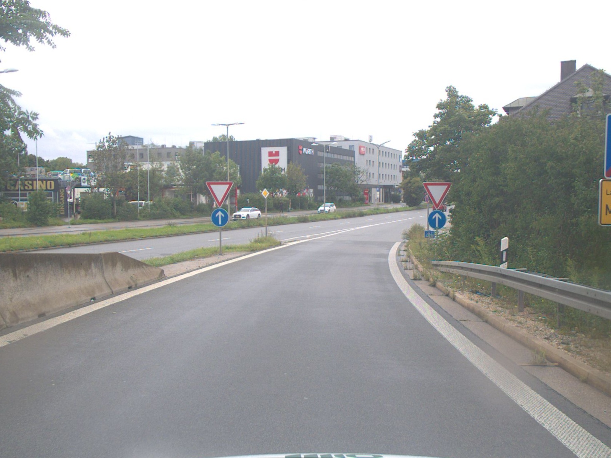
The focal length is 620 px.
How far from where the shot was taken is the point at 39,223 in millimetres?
53566

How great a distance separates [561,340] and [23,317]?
741 centimetres

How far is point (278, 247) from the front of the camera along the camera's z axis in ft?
100

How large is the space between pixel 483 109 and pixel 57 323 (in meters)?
19.3

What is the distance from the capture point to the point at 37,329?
8361mm

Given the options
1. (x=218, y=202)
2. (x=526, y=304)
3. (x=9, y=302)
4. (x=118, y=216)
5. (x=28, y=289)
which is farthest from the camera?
(x=118, y=216)

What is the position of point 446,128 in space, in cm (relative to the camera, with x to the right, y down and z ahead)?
(532, -364, 2332)

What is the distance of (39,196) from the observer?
176ft

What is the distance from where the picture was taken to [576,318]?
8.98 m

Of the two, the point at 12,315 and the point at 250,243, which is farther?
the point at 250,243

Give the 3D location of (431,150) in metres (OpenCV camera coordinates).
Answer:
(5.21, -3.09, 25.46)

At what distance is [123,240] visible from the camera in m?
36.3

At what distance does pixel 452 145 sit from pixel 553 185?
10357 millimetres

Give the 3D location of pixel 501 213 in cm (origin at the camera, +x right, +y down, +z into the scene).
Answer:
(637, -49, 2010)

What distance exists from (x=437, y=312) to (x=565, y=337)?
3107mm

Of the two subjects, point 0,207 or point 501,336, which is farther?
point 0,207

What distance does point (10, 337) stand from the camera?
7717 millimetres

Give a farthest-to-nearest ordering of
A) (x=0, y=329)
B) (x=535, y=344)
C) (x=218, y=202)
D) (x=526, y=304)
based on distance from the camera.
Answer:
(x=218, y=202)
(x=526, y=304)
(x=0, y=329)
(x=535, y=344)

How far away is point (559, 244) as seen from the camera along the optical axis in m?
12.7

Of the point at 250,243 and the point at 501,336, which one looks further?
the point at 250,243

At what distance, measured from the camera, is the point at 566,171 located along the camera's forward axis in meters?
13.6

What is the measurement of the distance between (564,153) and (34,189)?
57.7 m

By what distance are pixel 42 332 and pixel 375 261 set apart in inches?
647
